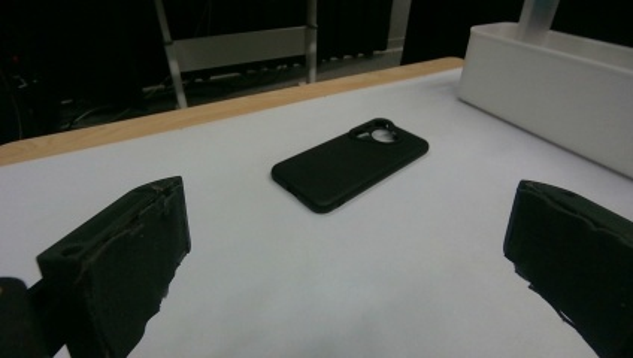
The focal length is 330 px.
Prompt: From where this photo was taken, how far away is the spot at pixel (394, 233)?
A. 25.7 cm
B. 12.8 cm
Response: A

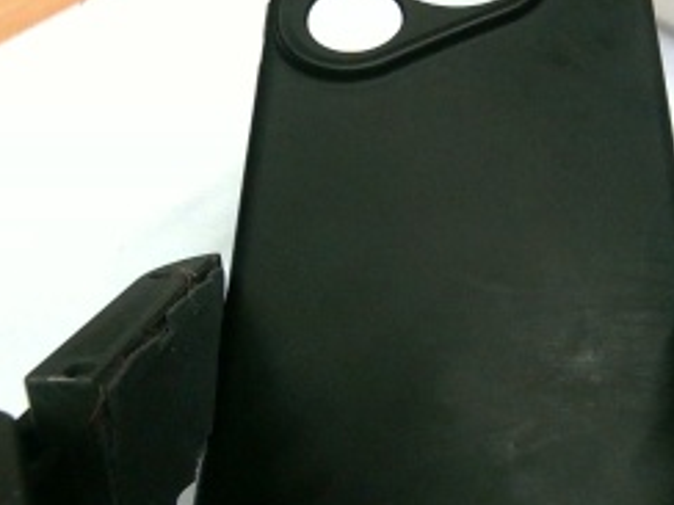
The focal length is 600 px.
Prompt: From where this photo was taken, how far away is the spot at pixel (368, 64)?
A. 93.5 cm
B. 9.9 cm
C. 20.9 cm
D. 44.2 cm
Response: B

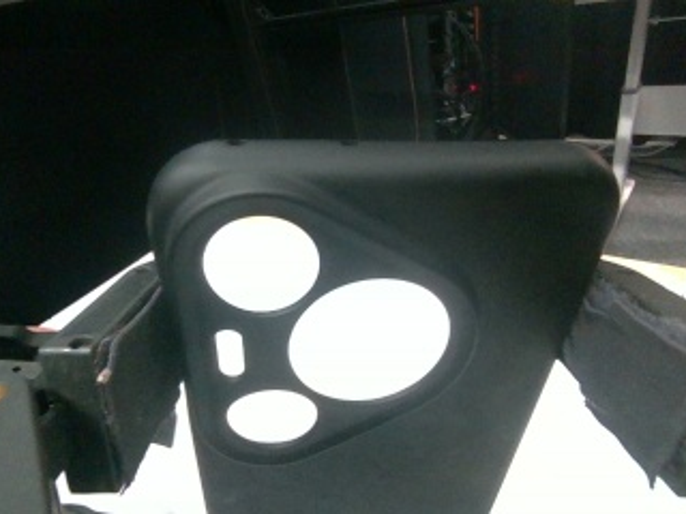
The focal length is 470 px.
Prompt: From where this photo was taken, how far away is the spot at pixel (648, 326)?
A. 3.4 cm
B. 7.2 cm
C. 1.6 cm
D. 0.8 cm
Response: B

